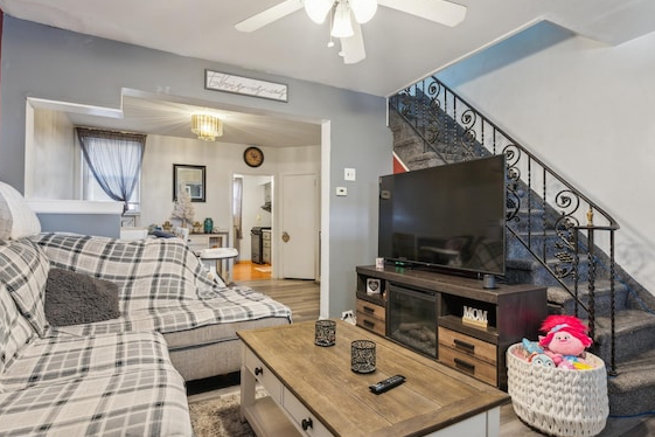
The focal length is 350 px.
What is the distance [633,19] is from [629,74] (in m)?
0.52

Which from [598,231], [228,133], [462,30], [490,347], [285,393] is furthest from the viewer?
[228,133]

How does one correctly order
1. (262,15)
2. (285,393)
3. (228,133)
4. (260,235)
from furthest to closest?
(260,235) → (228,133) → (262,15) → (285,393)

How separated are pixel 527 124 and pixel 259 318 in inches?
122

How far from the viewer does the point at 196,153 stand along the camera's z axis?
649 cm

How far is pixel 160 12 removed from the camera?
2.32 metres

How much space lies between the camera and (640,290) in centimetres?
264

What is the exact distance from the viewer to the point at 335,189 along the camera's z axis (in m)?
3.59

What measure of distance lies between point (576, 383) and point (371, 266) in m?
1.80

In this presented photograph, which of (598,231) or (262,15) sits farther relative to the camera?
(598,231)

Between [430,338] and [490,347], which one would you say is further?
[430,338]

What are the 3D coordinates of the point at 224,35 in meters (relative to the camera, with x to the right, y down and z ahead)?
(-0.75, -1.34, 2.59)

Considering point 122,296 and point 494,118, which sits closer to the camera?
point 122,296

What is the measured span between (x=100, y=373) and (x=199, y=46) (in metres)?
2.36

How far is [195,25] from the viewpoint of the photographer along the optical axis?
8.07ft

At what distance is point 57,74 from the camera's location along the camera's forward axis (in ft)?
8.39

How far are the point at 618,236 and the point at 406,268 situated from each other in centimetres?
171

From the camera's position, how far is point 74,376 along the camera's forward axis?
1.40 meters

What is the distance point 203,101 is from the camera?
3017mm

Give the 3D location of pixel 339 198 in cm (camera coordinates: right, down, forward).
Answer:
(13, -21, 361)

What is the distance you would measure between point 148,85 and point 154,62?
20 cm

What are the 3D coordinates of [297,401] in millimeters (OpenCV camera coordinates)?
(-106, 652, 1269)

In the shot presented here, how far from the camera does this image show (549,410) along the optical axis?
170 centimetres
